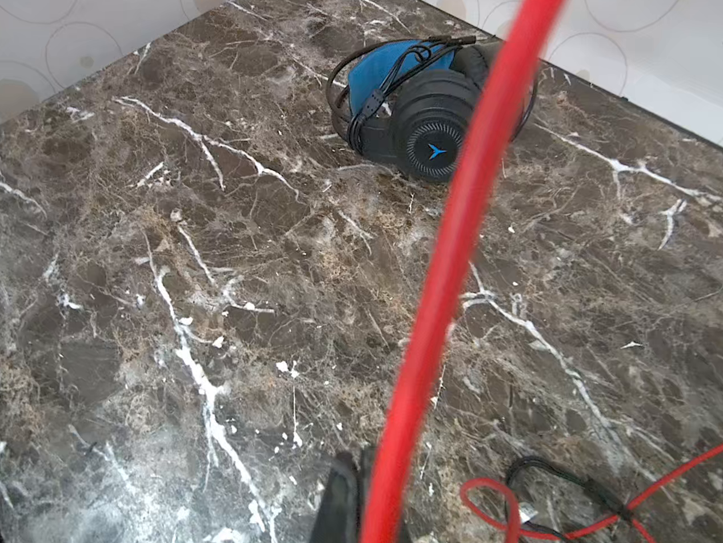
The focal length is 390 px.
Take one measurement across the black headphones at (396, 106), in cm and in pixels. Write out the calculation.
Real span ≈ 14.9 cm
Opposite edges: (377, 161), (422, 39)
Span in the image = √((422 − 377)² + (161 − 39)²) = 130 px
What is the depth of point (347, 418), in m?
0.307
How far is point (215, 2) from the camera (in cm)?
67.7
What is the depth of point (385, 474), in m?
0.061
